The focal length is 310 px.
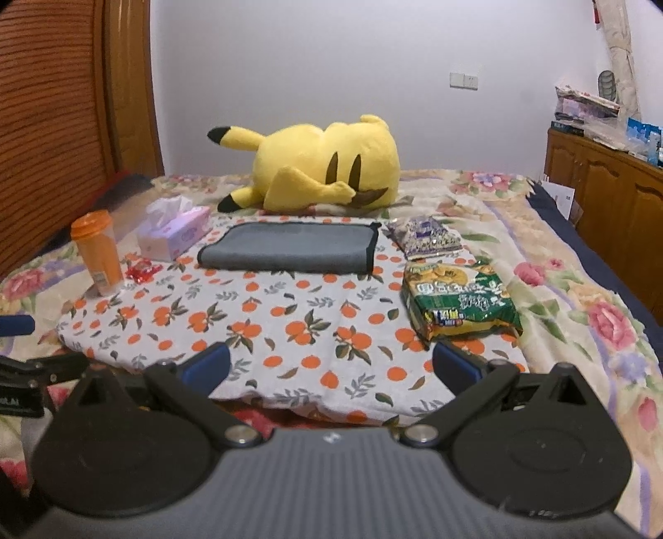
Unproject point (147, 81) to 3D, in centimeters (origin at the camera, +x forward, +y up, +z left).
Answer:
(145.9, 126.6, 123.1)

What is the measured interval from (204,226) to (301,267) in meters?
0.279

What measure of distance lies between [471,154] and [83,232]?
6.040ft

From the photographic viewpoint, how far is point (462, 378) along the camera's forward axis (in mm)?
99

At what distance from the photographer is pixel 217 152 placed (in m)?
1.793

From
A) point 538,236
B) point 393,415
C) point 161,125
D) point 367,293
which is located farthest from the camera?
point 161,125

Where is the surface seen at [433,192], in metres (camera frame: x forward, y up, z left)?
(0.876, 0.243, -0.305)

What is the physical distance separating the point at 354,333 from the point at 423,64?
5.472ft

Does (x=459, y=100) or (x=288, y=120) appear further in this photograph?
(x=288, y=120)

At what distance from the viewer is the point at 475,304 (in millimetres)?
345

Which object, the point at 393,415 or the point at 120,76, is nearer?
the point at 393,415

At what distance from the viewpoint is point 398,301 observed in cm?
40.9

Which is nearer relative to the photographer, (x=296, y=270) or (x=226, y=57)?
(x=296, y=270)

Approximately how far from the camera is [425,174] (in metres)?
0.987

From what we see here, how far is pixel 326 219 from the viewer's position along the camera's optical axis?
2.198 feet

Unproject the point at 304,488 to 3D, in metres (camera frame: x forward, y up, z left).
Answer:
(0.042, -0.036, 0.005)

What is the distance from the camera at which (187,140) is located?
1764 mm

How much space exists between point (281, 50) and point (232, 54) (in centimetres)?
31.6

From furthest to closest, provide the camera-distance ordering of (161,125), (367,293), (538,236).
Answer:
(161,125)
(538,236)
(367,293)

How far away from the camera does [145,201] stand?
2.739 ft

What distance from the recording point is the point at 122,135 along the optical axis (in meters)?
1.384

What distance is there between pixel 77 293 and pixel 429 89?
5.899 ft

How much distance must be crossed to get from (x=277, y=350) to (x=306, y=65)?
1.699 metres
